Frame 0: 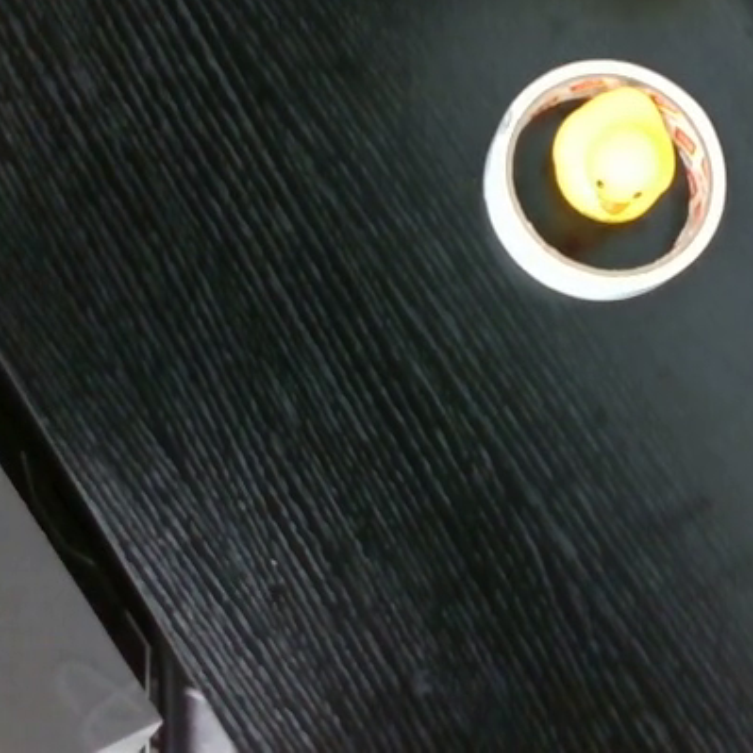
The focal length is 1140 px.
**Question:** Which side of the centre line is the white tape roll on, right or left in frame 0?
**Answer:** Right

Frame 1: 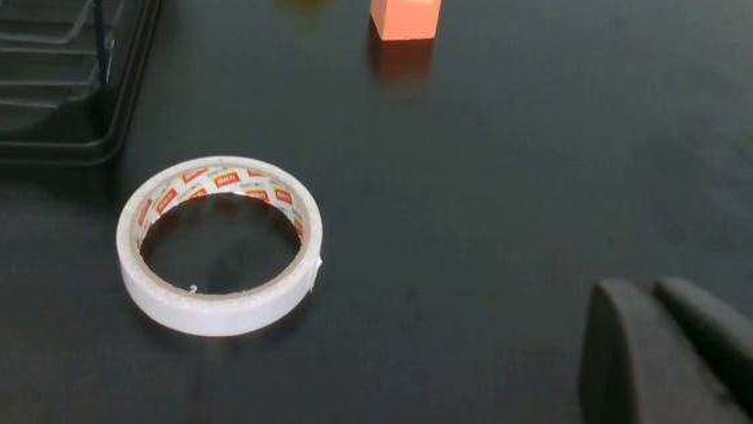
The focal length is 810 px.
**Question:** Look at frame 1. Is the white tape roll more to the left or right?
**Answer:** Left

